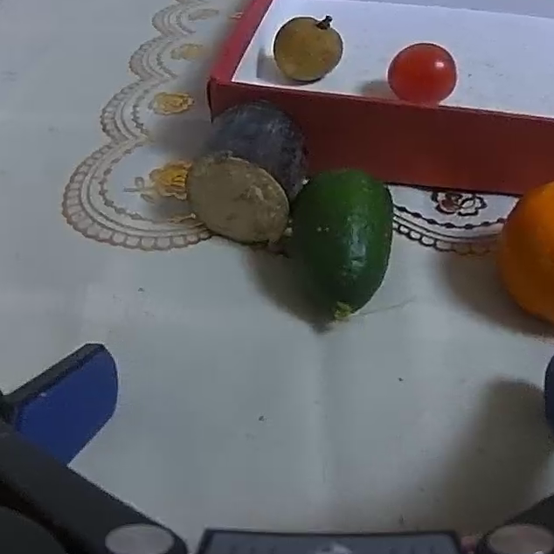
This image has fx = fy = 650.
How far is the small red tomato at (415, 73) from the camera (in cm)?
25.4
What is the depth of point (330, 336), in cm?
16.5
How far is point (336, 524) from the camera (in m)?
0.122
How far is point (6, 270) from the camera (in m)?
0.176
